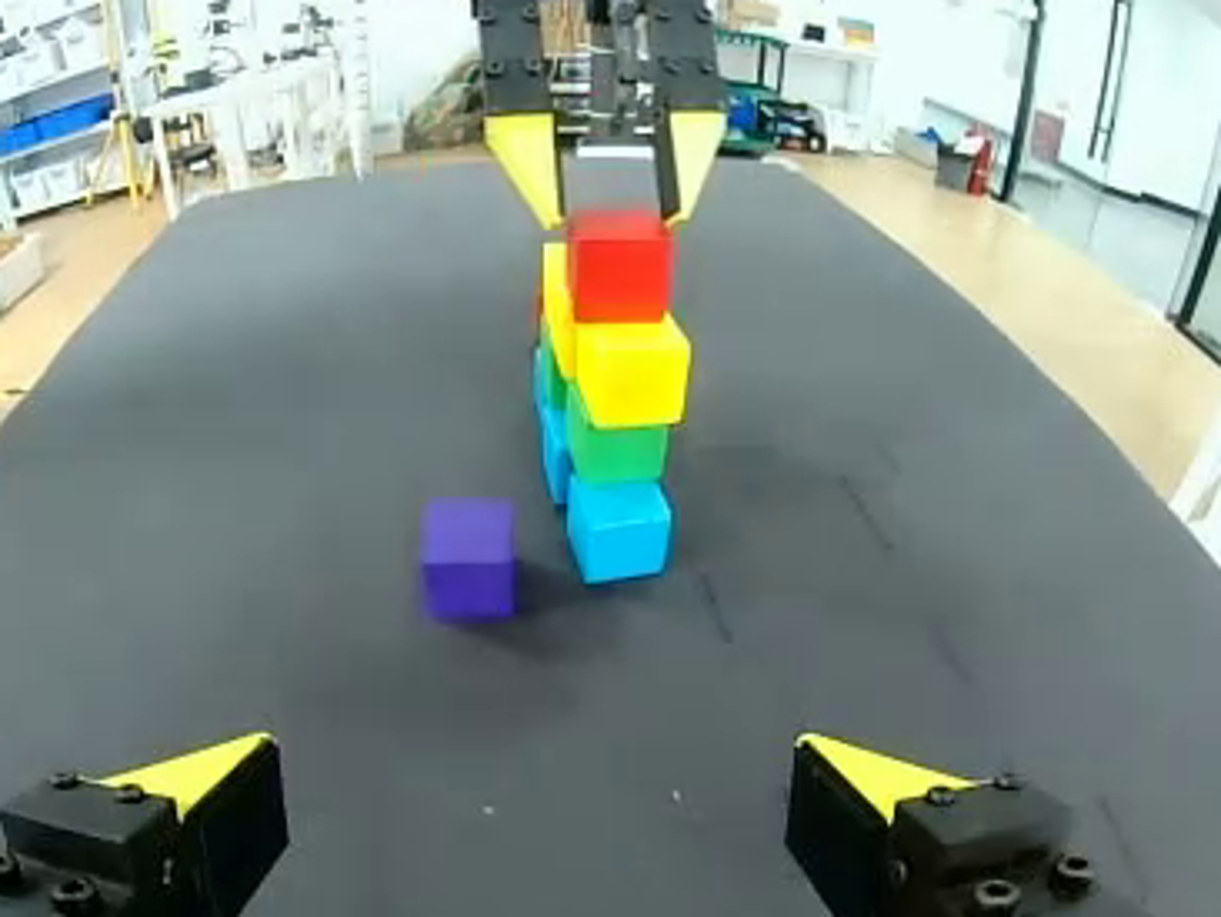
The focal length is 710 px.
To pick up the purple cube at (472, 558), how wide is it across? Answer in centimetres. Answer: 3.0
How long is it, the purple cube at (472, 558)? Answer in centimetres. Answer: 4.3
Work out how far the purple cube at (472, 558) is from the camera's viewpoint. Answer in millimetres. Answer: 226
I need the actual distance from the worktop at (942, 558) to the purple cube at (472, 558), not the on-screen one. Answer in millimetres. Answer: 194
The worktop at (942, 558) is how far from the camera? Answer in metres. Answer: 0.267
